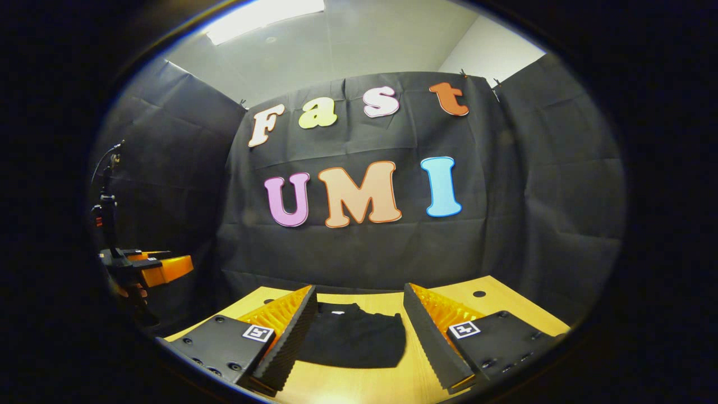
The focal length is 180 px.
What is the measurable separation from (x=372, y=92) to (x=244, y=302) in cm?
135.9

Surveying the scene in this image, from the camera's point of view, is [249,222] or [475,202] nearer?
[475,202]

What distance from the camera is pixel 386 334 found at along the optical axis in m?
0.430

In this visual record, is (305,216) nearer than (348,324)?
No

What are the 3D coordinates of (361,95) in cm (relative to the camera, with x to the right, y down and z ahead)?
(3.4, -77.9, 81.3)

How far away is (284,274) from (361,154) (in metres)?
0.820

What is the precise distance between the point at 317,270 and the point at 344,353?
22.64 inches

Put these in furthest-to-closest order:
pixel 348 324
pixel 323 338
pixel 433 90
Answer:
pixel 433 90
pixel 348 324
pixel 323 338

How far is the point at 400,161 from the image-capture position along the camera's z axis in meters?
0.790

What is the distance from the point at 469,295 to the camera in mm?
563

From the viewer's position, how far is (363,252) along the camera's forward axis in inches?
33.40

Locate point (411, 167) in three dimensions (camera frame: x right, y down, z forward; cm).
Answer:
(25.4, -26.8, 78.2)

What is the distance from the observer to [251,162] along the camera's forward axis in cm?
97.5

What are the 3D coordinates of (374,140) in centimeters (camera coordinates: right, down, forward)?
(9.2, -43.1, 81.5)

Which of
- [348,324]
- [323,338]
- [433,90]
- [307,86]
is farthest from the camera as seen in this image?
[307,86]

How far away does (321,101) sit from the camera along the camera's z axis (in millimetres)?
869

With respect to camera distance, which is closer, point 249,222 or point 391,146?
point 391,146

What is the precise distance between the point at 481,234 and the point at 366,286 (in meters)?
0.618

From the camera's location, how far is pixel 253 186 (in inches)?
38.01

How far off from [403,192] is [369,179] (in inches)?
6.40

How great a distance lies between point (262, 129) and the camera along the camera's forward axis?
0.937 metres

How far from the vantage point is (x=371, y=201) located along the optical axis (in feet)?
2.742

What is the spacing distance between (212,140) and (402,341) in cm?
141.9
